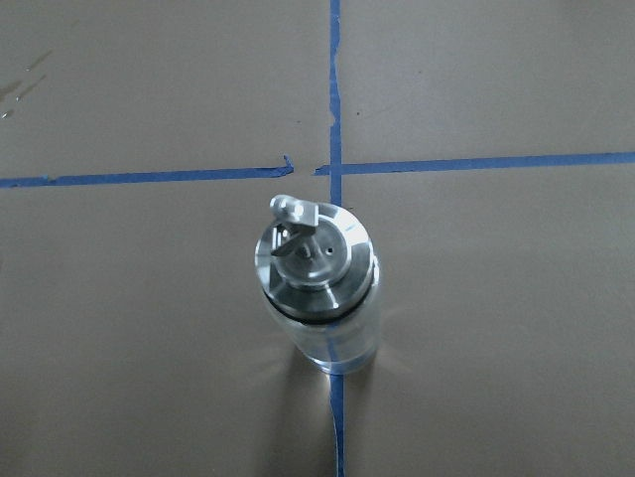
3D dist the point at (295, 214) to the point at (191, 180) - 0.28 m
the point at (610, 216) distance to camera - 0.36 m
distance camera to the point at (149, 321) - 0.36 m
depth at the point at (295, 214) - 0.16 m
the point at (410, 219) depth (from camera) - 0.38 m
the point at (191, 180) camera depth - 0.41 m
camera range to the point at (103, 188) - 0.41 m
